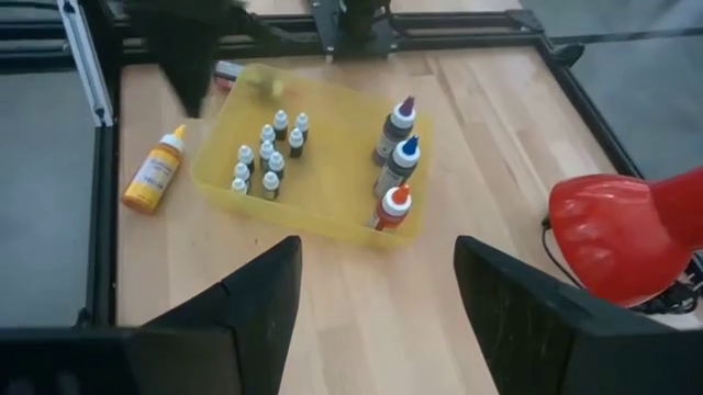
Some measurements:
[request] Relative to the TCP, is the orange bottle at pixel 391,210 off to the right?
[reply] yep
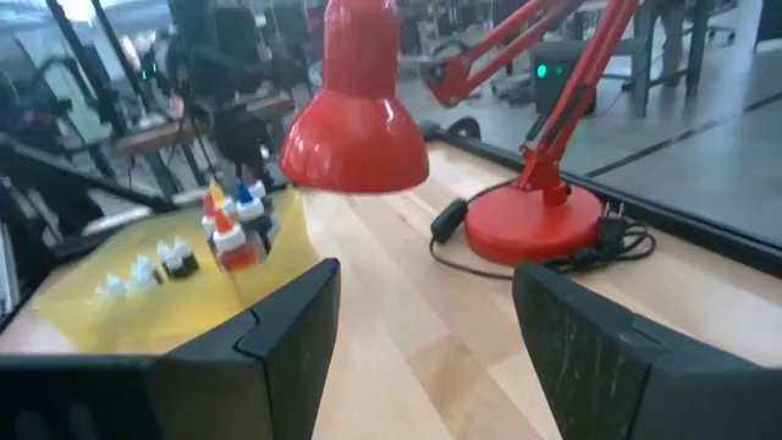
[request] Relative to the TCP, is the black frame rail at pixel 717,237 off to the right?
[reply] yep
